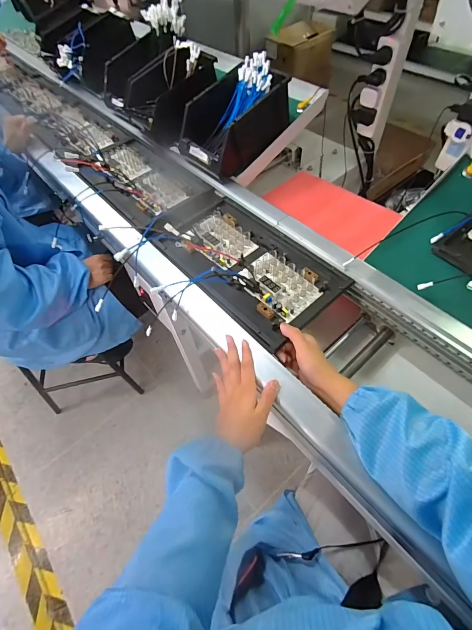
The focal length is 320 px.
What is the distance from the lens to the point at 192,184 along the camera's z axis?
0.73 m

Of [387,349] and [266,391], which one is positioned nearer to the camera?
[266,391]

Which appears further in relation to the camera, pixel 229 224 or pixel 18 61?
pixel 18 61

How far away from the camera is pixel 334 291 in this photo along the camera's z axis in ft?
1.77

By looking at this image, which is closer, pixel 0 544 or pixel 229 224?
pixel 229 224

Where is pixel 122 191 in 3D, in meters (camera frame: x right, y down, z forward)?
(-0.262, -0.284, 0.732)

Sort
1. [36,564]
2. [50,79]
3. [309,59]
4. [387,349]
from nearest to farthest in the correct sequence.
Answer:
[387,349], [36,564], [50,79], [309,59]

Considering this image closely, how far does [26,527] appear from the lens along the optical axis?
1043mm

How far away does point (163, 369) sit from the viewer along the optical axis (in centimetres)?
134.3

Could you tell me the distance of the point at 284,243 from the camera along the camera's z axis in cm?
61.9

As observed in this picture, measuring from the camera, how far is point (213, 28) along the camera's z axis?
1960 mm

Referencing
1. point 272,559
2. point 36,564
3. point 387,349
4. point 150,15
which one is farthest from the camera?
point 36,564

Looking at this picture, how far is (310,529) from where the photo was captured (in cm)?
52.5

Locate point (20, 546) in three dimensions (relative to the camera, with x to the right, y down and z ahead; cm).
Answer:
(-69.1, 74.2, 101.7)

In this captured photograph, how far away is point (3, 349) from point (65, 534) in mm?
659

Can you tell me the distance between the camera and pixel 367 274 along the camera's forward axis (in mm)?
552

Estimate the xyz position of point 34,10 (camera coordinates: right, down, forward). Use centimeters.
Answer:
(-85.2, -128.8, 134.5)

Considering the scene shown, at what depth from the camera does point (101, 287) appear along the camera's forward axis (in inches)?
33.93

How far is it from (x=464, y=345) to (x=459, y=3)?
0.45 metres

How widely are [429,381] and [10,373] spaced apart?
1480 mm

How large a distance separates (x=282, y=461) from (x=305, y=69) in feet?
7.39

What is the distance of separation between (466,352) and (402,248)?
0.21 m

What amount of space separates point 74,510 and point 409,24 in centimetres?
160.4
